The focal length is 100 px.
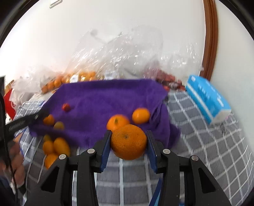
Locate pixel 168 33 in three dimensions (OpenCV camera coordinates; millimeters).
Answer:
(180, -337, 321)

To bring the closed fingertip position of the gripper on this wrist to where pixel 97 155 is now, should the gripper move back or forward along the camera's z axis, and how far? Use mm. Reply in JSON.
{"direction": "back", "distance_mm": 58}

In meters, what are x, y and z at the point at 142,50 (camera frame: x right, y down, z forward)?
(0.038, -0.165, 0.243)

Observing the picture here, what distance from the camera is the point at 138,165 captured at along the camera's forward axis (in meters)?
0.14

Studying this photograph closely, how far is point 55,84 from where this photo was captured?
0.36 m

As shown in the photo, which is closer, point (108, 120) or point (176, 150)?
point (176, 150)

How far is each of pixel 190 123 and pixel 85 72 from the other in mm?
403

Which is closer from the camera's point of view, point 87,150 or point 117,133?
point 87,150

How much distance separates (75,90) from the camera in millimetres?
302

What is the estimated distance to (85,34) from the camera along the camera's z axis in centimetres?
25.2

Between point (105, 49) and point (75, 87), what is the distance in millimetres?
186

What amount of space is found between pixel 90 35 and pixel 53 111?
0.28 m

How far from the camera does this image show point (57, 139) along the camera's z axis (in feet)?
0.48

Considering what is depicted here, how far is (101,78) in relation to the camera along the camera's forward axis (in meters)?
0.33

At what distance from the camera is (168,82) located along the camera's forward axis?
1.025 feet

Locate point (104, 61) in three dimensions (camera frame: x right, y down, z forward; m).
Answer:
(-0.096, -0.182, 0.338)

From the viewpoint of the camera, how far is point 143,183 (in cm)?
11.6

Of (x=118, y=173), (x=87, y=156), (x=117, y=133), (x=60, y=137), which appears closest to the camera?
(x=87, y=156)

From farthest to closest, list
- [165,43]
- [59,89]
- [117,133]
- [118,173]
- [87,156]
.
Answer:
1. [165,43]
2. [59,89]
3. [118,173]
4. [117,133]
5. [87,156]

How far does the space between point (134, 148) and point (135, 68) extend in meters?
0.26

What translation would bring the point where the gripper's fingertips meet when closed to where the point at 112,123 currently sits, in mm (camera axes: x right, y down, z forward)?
(-30, -9, 37)

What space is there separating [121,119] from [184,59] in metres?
0.36

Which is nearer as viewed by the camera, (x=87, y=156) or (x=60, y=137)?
(x=87, y=156)

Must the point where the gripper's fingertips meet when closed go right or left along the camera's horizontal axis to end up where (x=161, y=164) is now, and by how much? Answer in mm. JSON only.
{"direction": "right", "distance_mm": 25}

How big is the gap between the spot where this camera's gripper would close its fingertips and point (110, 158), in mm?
66

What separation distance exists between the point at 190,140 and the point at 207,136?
5.3 cm

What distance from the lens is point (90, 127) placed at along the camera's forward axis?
0.20 metres
